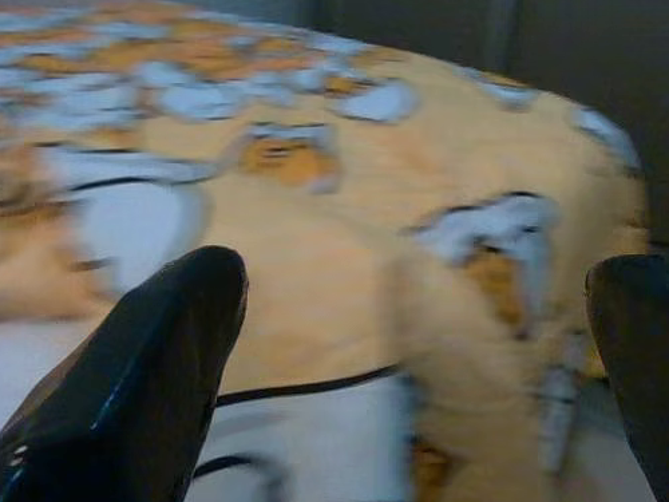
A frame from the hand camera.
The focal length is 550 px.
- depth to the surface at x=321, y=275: 36.0 cm
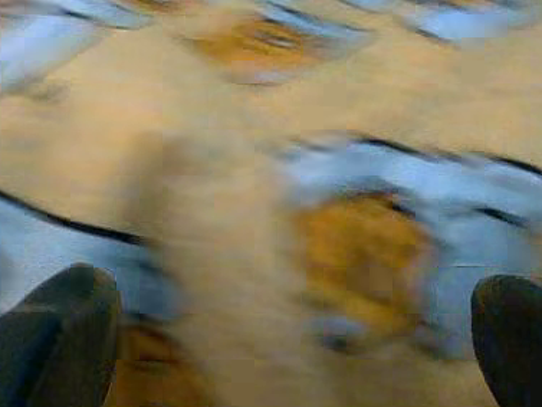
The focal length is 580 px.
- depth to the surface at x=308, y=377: 34.9 cm
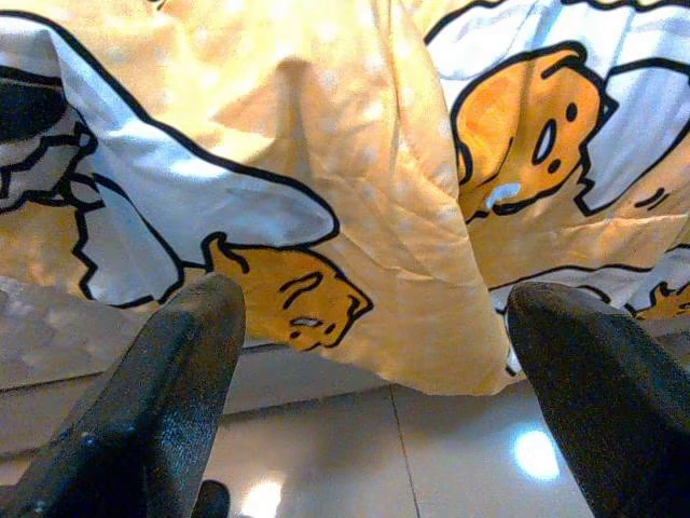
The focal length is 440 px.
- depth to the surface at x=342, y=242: 31.4 cm
